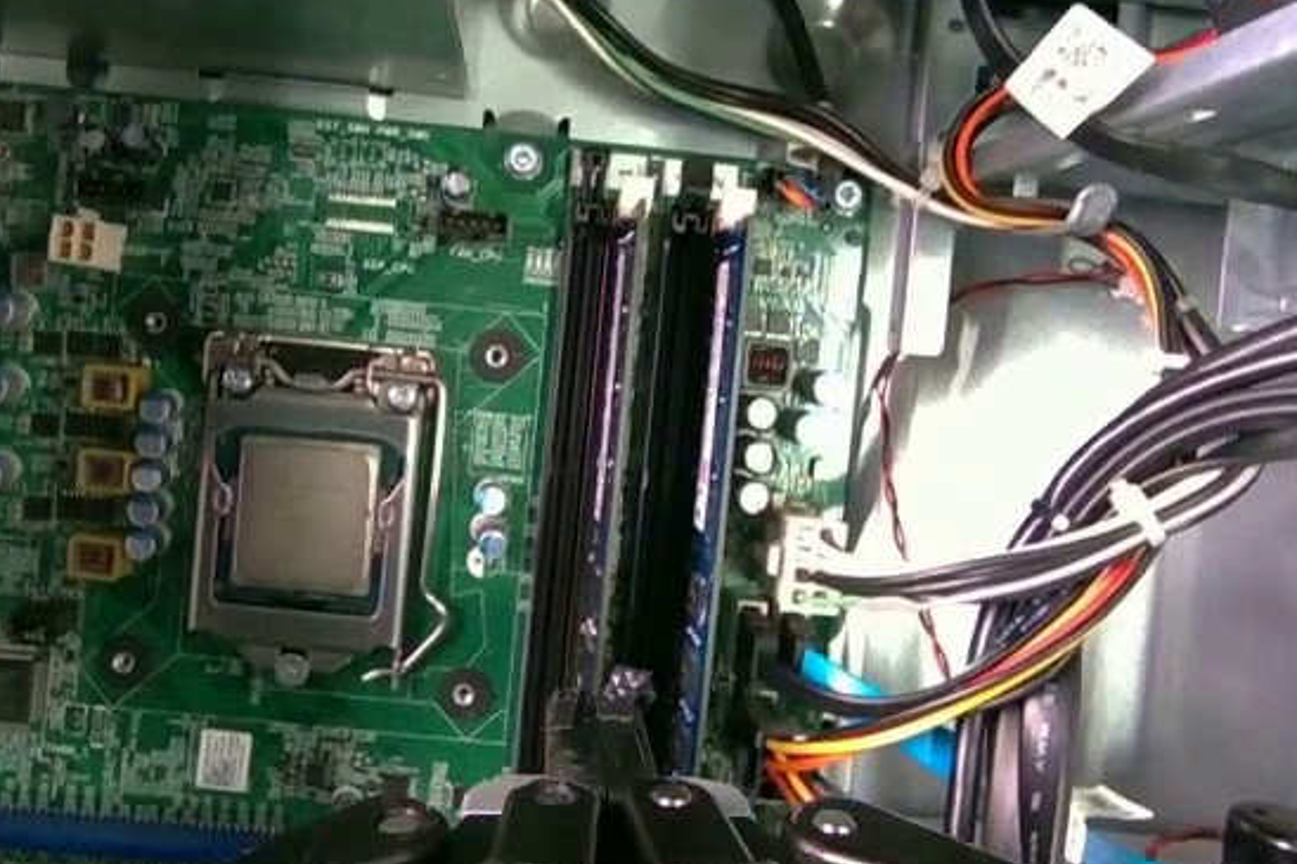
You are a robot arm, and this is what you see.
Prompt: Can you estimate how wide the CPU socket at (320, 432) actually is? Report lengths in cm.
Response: Somewhere near 5.0 cm.

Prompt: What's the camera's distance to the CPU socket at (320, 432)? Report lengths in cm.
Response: It's about 20.2 cm away.

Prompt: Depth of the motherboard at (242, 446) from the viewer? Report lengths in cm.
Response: The camera is 20.1 cm from the motherboard at (242, 446).

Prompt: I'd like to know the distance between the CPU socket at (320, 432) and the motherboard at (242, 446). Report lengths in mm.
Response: About 17 mm apart.

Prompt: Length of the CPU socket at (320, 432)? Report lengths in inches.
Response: It's about 2.8 in long.

